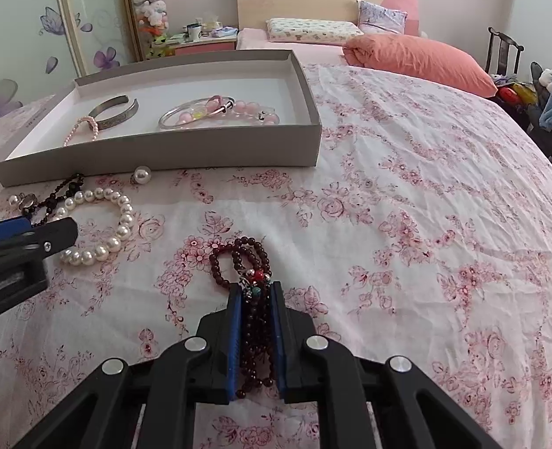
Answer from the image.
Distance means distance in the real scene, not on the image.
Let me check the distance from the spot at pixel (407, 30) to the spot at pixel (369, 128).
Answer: Around 228.7 centimetres.
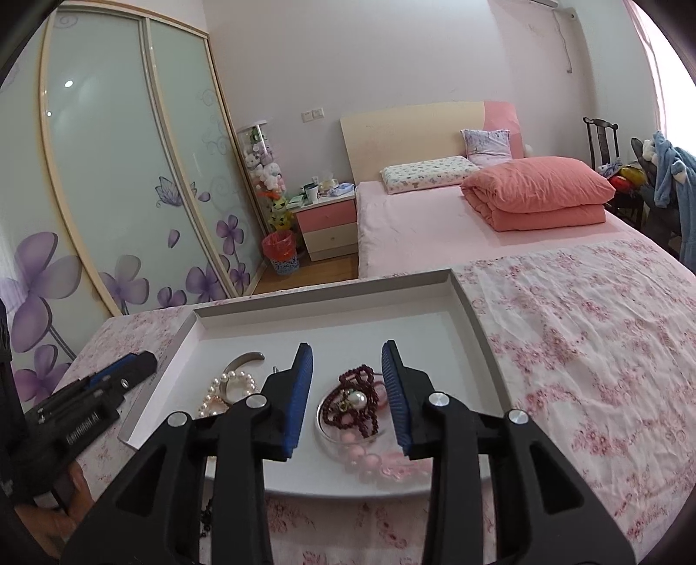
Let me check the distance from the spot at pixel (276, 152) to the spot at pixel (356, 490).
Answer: Around 229.7 centimetres.
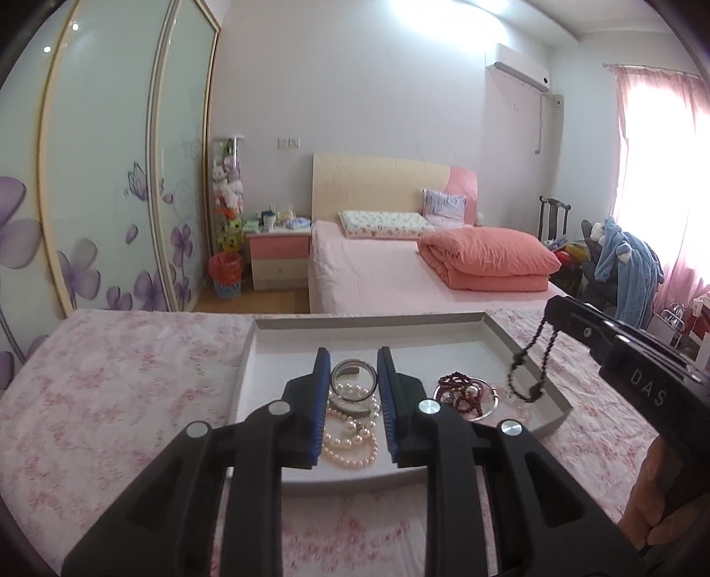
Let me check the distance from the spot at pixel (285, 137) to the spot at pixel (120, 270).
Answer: Around 158.3 centimetres.
